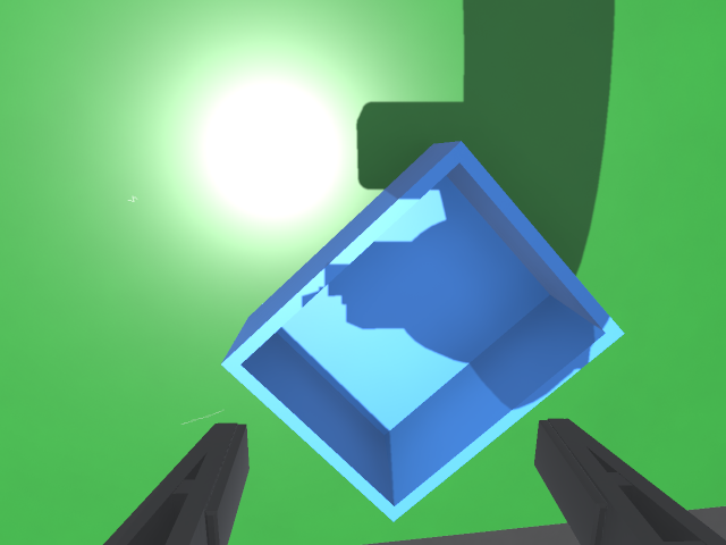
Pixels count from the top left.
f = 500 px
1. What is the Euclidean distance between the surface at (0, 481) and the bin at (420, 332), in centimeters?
26.7 cm.
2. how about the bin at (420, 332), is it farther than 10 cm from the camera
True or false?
True.
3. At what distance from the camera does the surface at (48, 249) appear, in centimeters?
26.9 cm.
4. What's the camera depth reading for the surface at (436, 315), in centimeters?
28.2 cm.
